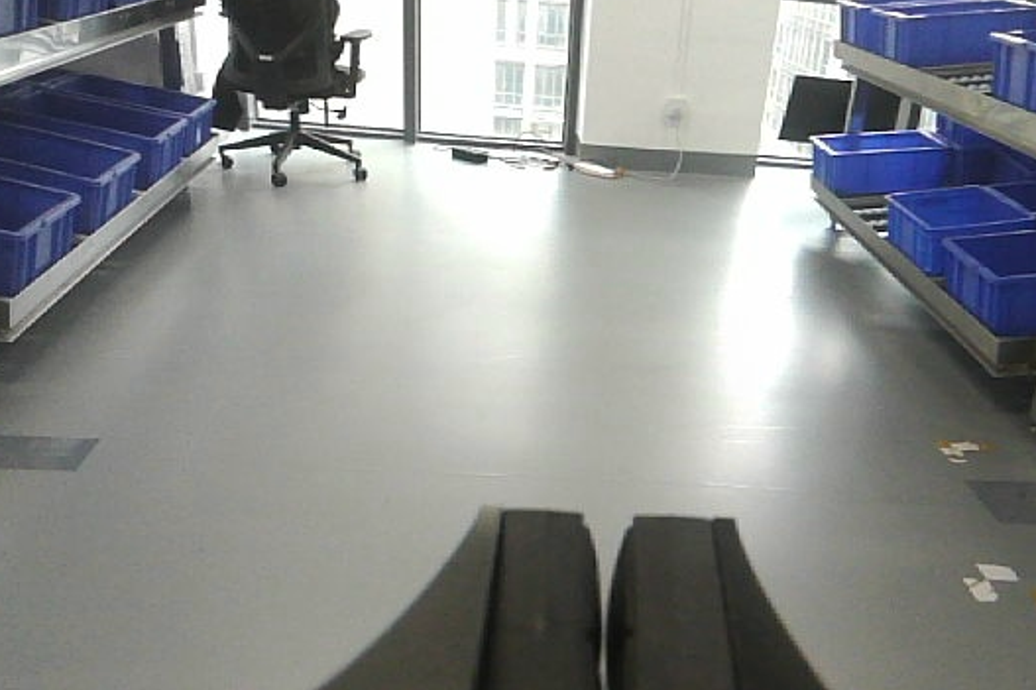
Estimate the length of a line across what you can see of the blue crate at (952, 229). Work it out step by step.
Actual size ≈ 43.3 cm
Edges: (889, 237), (1033, 221)
Size in the image = √((1033 - 889)² + (237 - 221)²) = 145 px
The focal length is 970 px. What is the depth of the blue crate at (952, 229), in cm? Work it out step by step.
Depth = focal length × actual size / size in the image = 970 × 43.3 / 145 = 289.7 cm
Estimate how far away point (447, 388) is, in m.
2.351
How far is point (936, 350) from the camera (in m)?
2.811
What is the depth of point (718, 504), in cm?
197.2
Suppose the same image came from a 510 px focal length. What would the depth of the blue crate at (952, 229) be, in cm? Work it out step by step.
Depth = focal length × actual size / size in the image = 510 × 43.3 / 145 = 152.3 cm
